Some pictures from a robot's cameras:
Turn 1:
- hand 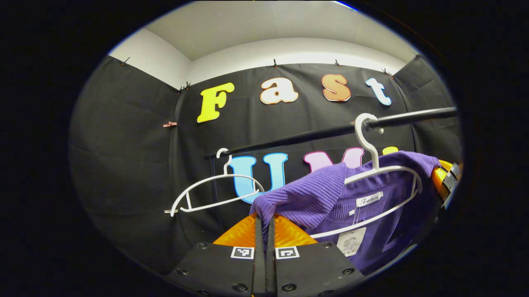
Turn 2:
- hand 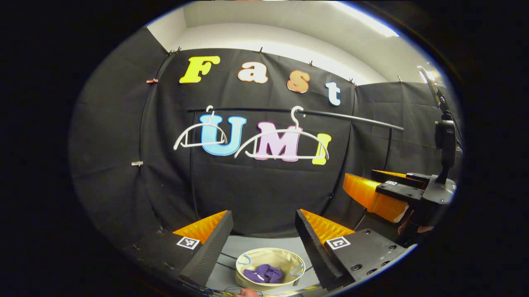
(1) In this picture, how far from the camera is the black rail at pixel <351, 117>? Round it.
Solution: 36 cm
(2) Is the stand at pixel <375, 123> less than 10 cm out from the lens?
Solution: no
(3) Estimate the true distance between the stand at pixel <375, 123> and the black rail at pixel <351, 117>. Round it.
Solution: 10 cm
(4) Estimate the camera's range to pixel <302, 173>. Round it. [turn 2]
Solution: 106 cm
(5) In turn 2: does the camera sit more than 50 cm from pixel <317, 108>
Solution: yes
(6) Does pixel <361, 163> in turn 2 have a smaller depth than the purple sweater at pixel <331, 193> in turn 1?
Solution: no
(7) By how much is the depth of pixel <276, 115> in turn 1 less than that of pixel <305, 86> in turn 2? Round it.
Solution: 26 cm
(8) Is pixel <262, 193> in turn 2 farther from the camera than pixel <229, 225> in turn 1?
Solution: yes
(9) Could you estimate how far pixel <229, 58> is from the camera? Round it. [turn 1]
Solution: 105 cm
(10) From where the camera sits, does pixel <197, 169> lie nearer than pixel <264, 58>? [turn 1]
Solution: yes
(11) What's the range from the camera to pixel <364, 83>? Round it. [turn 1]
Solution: 66 cm
